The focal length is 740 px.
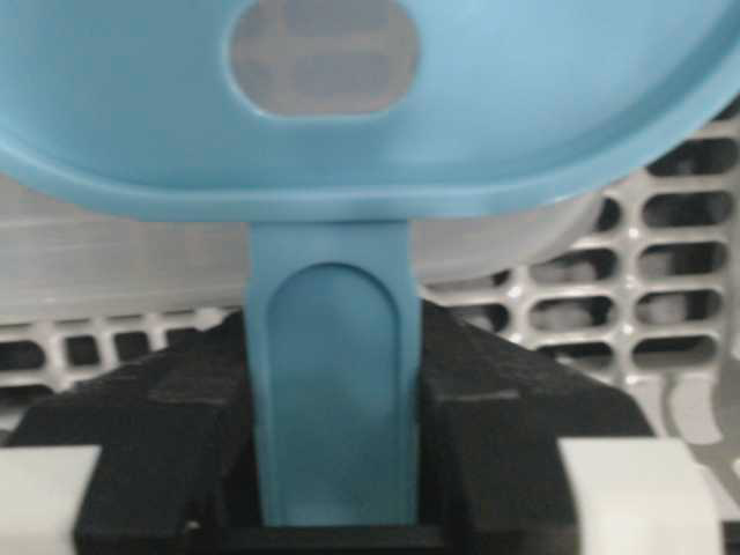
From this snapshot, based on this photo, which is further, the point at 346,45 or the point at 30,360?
the point at 30,360

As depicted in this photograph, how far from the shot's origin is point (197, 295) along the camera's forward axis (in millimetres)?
115

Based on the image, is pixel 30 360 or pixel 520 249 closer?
pixel 520 249

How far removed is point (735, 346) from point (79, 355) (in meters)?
0.182

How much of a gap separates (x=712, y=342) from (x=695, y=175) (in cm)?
4.9

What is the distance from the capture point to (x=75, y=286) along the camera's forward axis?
0.115 m

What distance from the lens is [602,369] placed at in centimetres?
20.5

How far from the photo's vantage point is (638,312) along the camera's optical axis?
204 millimetres

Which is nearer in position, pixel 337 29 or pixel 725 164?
pixel 337 29

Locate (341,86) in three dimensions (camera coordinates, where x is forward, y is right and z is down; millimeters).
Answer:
(109, -2, -28)

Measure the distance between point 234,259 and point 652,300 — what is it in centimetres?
13.6

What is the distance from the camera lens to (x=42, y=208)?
11.1 centimetres

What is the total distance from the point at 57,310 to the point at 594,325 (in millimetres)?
145

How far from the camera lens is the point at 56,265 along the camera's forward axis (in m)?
0.114

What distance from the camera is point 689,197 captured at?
0.191 metres

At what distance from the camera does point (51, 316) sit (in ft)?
0.385

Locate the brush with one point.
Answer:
(333,383)

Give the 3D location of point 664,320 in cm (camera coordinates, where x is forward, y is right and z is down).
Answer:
(20.4, 8.5, 1.3)
